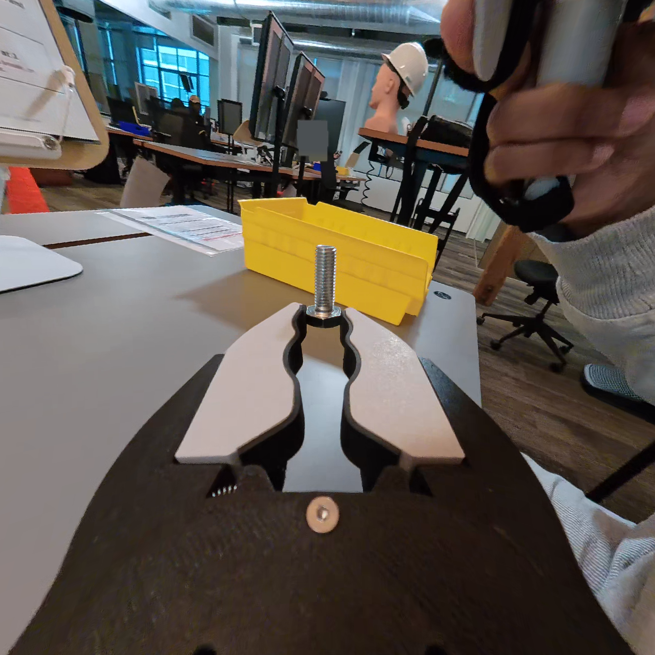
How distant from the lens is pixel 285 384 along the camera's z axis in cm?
8.2

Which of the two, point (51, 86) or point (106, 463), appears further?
point (51, 86)

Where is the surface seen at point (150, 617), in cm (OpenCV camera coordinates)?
(-2.5, 4.1, 3.9)

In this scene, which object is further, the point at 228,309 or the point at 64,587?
the point at 228,309

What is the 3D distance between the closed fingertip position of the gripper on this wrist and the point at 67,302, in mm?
311

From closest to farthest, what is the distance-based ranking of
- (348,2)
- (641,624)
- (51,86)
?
(641,624) → (51,86) → (348,2)

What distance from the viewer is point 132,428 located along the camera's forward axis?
18.9 centimetres

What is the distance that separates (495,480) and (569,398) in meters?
2.147

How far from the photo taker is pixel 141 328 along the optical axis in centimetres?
27.8

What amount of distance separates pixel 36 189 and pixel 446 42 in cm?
319.0

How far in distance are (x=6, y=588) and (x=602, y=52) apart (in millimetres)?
334

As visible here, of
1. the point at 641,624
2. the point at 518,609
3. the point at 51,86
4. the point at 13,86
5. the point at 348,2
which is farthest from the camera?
the point at 348,2

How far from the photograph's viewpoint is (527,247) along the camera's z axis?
3255mm

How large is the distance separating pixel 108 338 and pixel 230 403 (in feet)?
0.833

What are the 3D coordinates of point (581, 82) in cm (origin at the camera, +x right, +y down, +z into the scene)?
(10.8, -10.4, 11.6)

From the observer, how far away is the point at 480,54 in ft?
0.326

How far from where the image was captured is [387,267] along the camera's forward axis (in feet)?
1.154

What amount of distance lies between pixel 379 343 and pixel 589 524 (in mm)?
296

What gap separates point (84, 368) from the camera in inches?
8.75

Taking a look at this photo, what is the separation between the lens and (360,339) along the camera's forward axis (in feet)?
0.333

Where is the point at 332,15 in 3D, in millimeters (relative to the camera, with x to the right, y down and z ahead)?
(82, -4813, 4240)

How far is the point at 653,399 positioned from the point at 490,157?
0.807ft

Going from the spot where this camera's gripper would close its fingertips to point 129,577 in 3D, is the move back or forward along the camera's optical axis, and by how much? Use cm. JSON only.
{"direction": "back", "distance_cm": 10.1}

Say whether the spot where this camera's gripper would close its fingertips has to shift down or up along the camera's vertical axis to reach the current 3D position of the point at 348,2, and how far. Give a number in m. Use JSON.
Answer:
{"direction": "up", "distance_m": 4.682}

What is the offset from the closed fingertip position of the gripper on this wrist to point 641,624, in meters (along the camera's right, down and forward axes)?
(0.189, 0.186, 0.020)

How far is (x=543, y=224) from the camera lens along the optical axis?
0.154m
